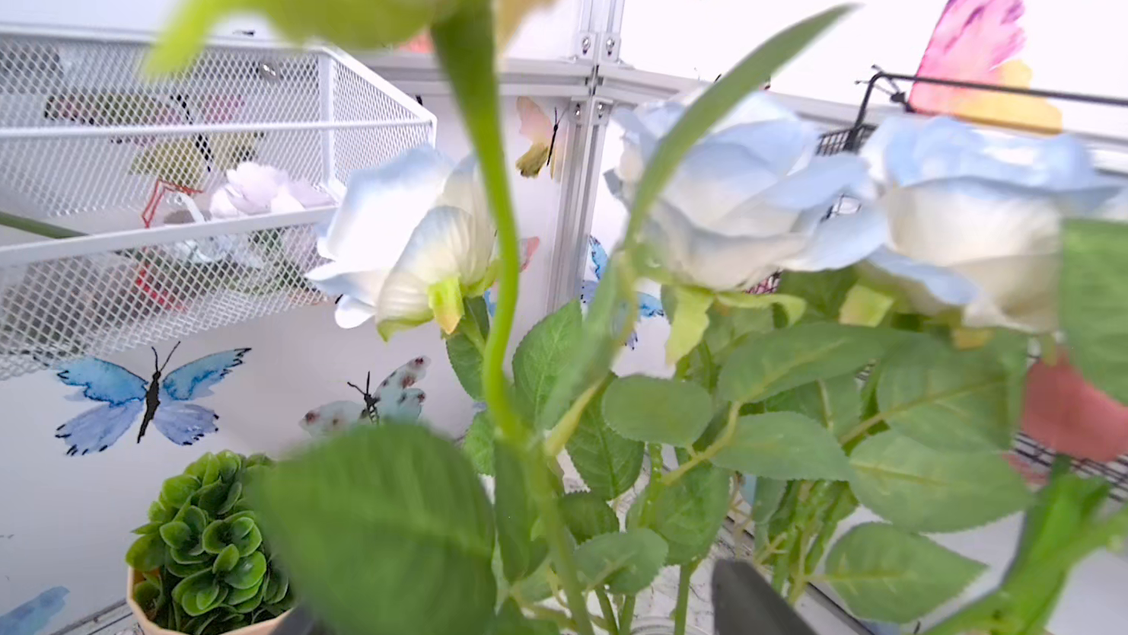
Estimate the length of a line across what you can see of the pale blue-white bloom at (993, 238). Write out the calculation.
True size: about 5.6 cm
Edge pixels: (980, 326), (1009, 135)
Apparent size = sqrt((1009 - 980)^2 + (326 - 135)^2) = 193 px
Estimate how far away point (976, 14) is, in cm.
34.7
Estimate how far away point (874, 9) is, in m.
0.388
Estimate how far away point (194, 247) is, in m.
0.230
